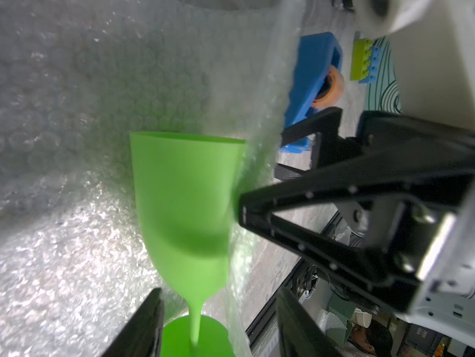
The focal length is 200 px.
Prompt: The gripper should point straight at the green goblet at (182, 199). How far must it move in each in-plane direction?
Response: The offset is 0.02m to the left and 0.04m up.

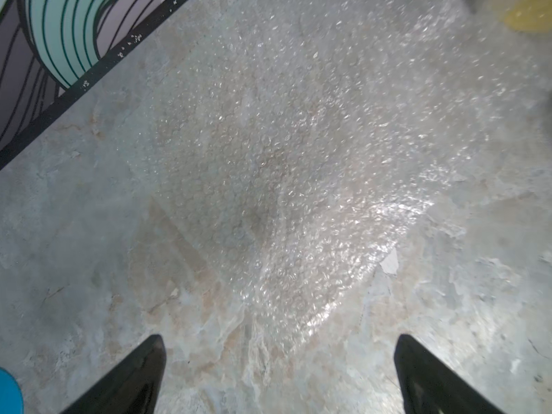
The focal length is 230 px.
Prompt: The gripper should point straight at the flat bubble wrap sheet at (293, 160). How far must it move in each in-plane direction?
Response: The offset is 0.01m to the right and 0.03m up.

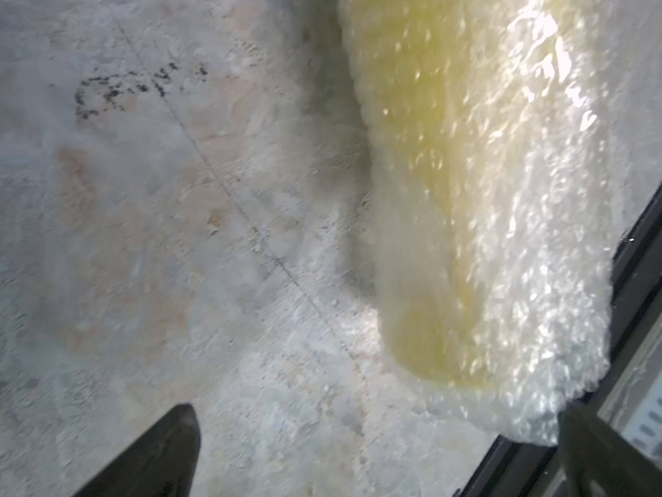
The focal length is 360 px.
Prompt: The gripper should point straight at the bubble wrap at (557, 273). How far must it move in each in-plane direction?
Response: The offset is 0.06m to the right and 0.01m up.

